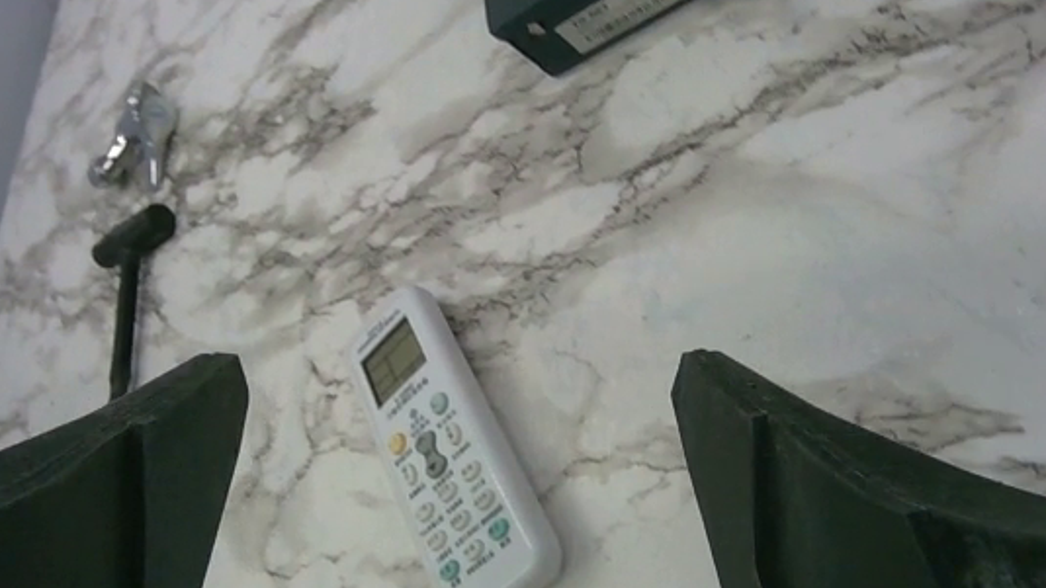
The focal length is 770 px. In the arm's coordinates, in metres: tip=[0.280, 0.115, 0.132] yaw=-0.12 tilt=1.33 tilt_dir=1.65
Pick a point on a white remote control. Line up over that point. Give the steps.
White remote control: pixel (481, 530)
Going straight down, the gripper lands at: (719, 447)
Error right in the image: about -0.078 m
Error up in the image: about -0.021 m
Image right, in the arm's axes = (cos(yaw), sin(yaw)) = (cos(-0.12), sin(-0.12)) = (0.993, -0.120)
Image up, in the arm's axes = (-sin(yaw), cos(yaw)) = (0.120, 0.993)
Move = error right * image right + error up * image up = -0.078 * (0.993, -0.120) + (-0.021) * (0.120, 0.993) = (-0.080, -0.011) m
Target = tip + move = (0.280, 0.115) + (-0.080, -0.011) = (0.200, 0.104) m
Distance to move = sqrt((-0.080)^2 + (-0.011)^2) = 0.081 m
Lined up before moving (within 0.02 m)? 0.081 >= 0.02, so no
